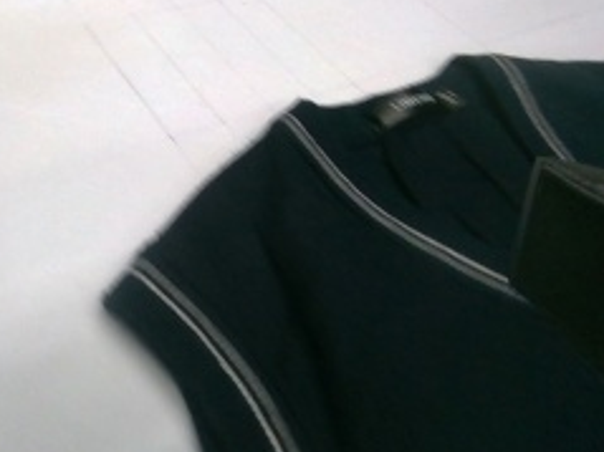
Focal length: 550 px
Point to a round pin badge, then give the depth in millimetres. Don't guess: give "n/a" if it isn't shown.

n/a

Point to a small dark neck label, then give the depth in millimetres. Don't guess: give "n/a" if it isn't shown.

[413, 104], 315mm

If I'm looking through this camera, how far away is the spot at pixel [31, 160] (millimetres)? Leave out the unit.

225

